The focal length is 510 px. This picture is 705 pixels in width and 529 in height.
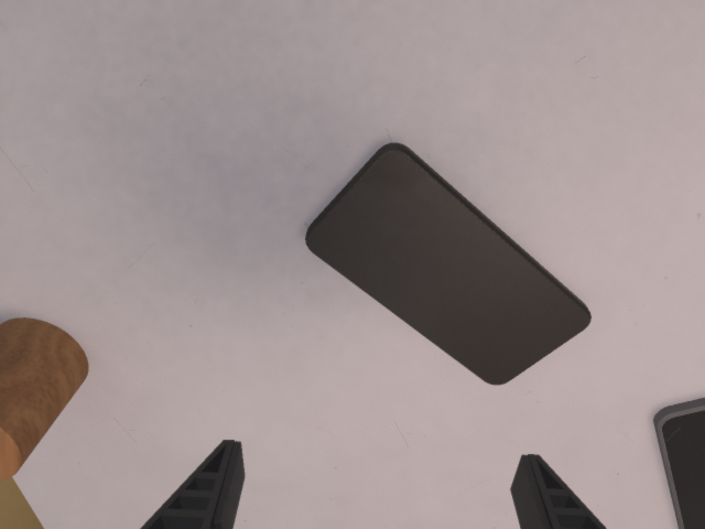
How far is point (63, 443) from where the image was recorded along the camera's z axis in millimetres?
356

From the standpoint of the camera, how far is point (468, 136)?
22.7 centimetres

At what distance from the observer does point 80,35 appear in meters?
0.216

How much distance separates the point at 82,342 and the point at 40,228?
0.076 metres

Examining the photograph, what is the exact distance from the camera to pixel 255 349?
0.983 feet

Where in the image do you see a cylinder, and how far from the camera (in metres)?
[34,385], 0.270 metres

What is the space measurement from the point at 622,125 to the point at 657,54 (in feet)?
0.095

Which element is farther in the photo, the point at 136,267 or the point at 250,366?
the point at 250,366

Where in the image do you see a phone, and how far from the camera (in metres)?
(444, 267), 0.252 metres

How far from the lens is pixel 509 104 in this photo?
21.8 cm

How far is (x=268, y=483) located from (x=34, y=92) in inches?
11.10

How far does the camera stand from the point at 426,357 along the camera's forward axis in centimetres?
29.4

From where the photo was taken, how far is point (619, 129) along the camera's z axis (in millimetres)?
221

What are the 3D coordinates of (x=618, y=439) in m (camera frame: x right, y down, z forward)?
(0.166, 0.109, 0.317)

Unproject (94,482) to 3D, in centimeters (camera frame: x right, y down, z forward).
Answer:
(-19.1, 16.1, 37.6)

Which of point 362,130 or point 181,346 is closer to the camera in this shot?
point 362,130

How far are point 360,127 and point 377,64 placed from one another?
0.090 ft

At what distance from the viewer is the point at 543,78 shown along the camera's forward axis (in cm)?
21.2

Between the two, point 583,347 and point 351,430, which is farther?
point 351,430
